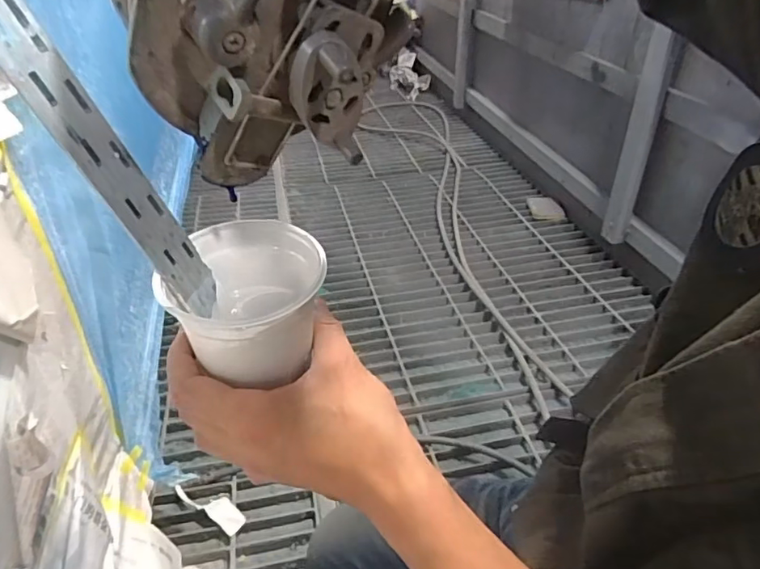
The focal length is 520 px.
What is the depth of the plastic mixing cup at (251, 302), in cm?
28.5
